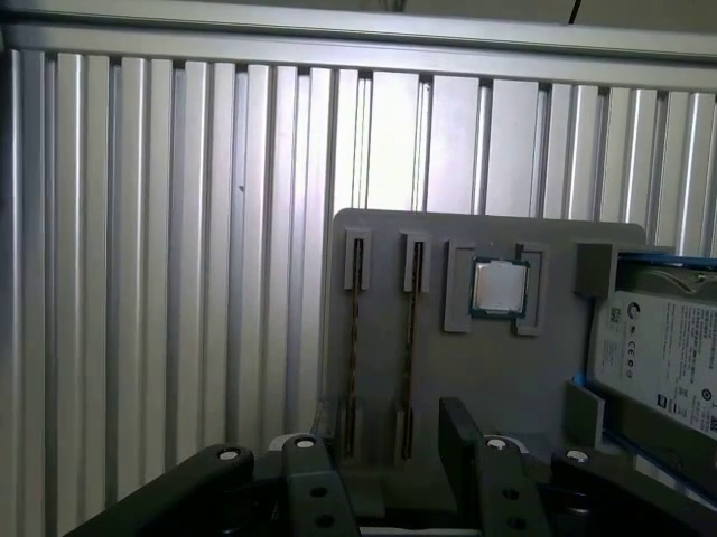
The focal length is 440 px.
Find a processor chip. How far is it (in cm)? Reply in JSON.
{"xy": [499, 279], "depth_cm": 27.5}
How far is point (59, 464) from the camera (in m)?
0.295
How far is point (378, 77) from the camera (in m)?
0.283
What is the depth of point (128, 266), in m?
0.287
